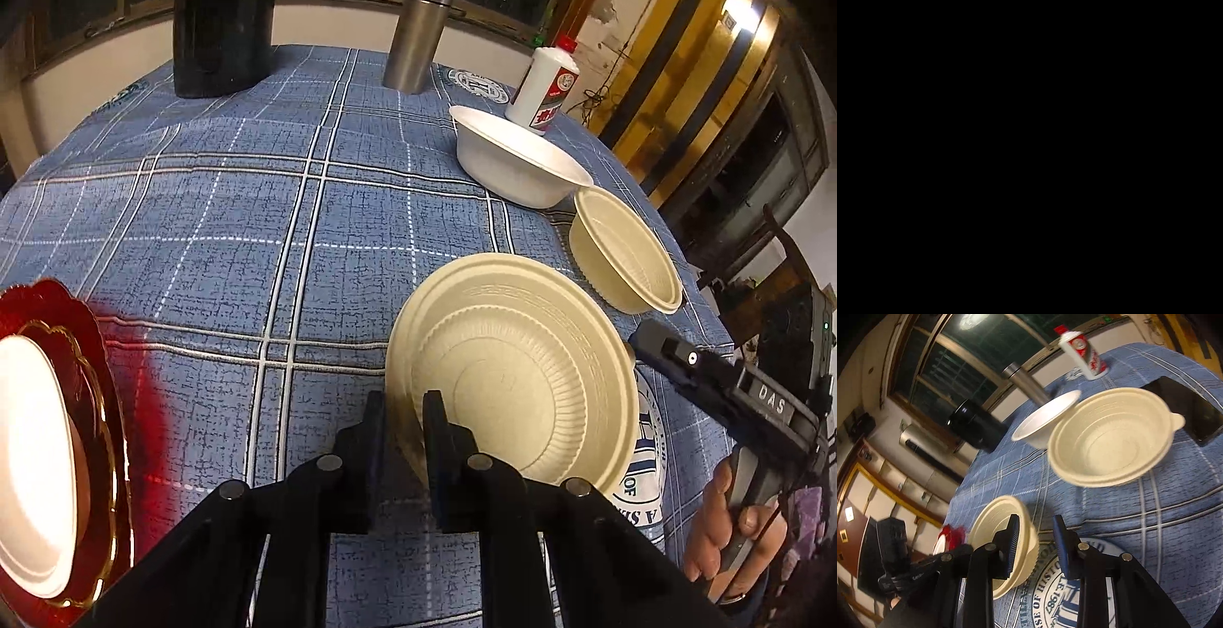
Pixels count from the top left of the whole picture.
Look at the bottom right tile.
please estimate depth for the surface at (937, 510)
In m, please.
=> 1.967m, roughly.
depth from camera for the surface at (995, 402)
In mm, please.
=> It's roughly 1365mm from the lens.
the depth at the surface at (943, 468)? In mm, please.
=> Around 1885mm.
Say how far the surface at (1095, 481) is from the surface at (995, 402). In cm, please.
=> My estimate is 155.0cm.
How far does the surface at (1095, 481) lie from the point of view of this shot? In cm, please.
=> Somewhere near 11.8cm.
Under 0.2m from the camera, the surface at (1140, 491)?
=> Yes.
